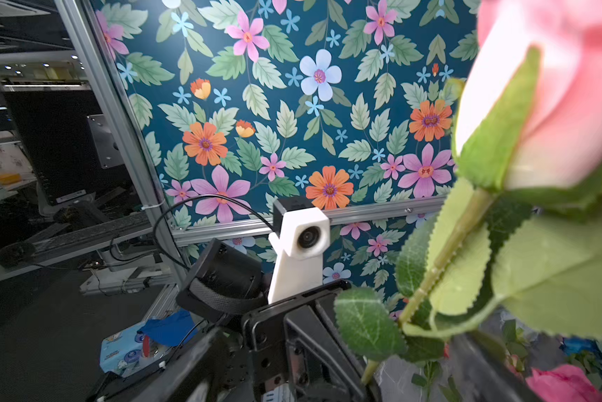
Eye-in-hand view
* **gripper move toward the pink rose seen at (571, 148) (m; use signs: + is right and up and forward):** +0.047, +0.076, -0.016
